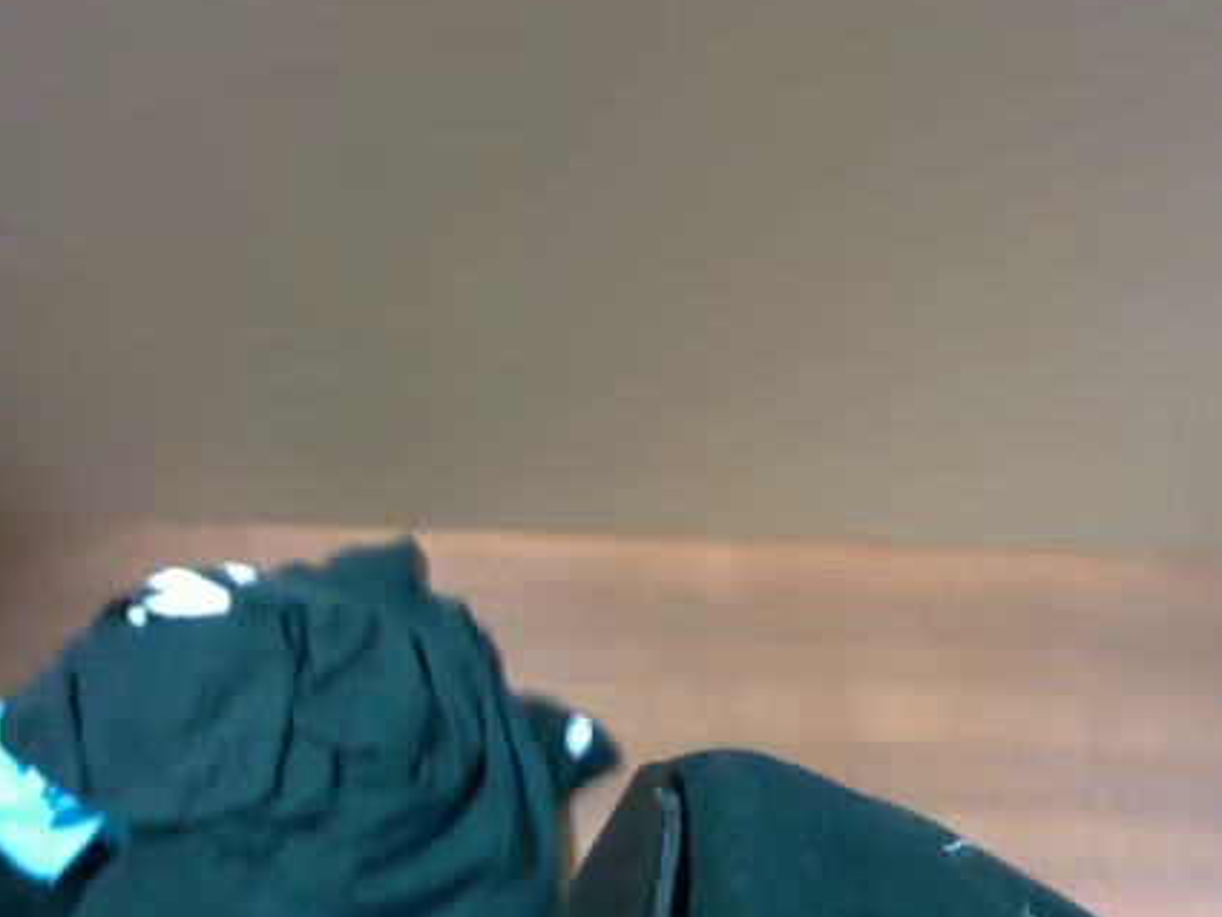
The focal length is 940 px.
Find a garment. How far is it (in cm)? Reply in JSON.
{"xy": [288, 734], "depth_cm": 54.3}
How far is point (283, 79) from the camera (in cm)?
51.0
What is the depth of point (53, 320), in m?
0.627
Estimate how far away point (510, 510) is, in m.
0.759
